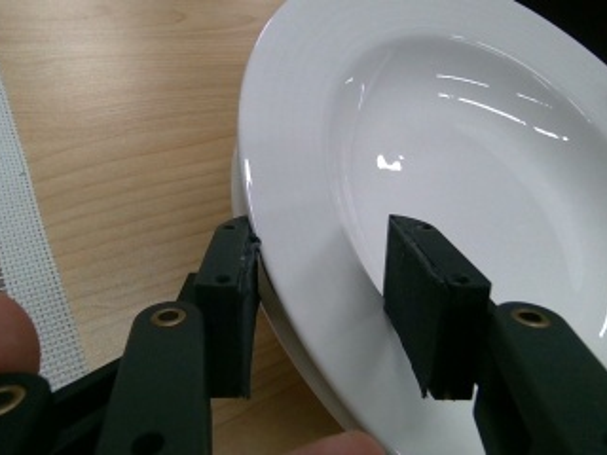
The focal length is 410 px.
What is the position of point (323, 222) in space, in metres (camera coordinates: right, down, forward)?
(0.005, -0.001, 0.101)

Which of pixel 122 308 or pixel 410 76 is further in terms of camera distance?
pixel 410 76

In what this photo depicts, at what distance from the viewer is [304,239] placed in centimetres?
9.6

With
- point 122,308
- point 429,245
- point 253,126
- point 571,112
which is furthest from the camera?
point 571,112

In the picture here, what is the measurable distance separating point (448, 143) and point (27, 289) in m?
0.173

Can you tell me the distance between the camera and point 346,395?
0.274ft

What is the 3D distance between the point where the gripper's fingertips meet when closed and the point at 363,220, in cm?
4.0

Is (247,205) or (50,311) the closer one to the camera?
(247,205)

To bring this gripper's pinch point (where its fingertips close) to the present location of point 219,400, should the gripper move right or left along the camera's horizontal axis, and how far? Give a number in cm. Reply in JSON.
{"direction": "left", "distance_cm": 3.1}

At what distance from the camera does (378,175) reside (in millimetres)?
166

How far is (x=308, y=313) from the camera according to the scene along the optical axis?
0.088 meters

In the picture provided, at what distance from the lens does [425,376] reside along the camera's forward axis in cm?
7.6

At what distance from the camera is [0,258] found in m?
0.123

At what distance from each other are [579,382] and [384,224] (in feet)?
0.345

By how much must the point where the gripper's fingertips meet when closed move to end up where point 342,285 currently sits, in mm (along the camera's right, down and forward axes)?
(4, 6, -19)

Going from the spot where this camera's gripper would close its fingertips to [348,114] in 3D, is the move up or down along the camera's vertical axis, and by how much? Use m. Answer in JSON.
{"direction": "up", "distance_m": 0.050}

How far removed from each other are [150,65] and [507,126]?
176 millimetres

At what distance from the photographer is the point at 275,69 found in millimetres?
122

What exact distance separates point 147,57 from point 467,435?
20.9 cm

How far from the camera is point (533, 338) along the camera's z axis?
6.2 centimetres

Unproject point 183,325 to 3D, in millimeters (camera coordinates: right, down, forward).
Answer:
(-19, 16, 65)

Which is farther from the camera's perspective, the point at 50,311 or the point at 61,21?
the point at 61,21

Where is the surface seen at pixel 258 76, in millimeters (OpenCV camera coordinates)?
(-13, -43, 116)

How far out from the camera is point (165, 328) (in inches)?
2.52

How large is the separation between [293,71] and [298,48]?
0.013 meters

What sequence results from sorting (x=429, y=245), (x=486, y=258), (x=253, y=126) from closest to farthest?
(x=429, y=245) → (x=253, y=126) → (x=486, y=258)
